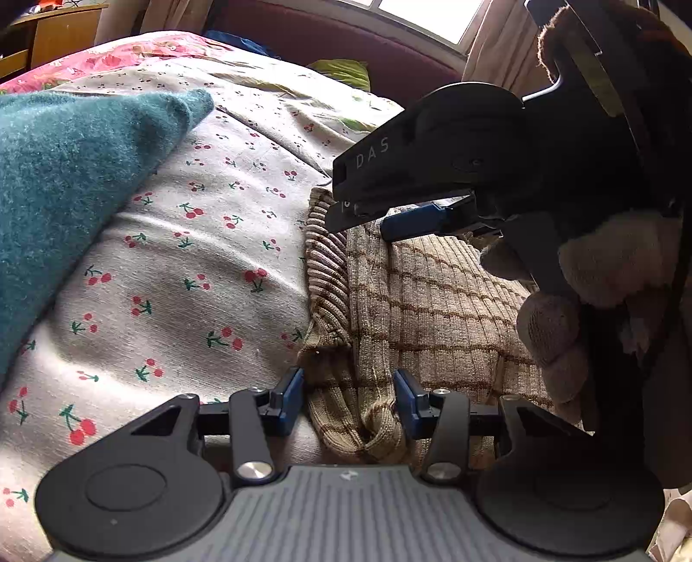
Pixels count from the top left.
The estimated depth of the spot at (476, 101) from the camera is 0.081 m.
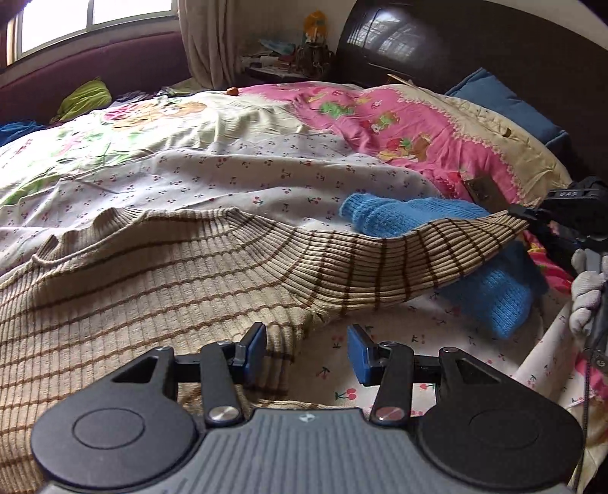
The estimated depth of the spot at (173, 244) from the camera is 0.283 m.
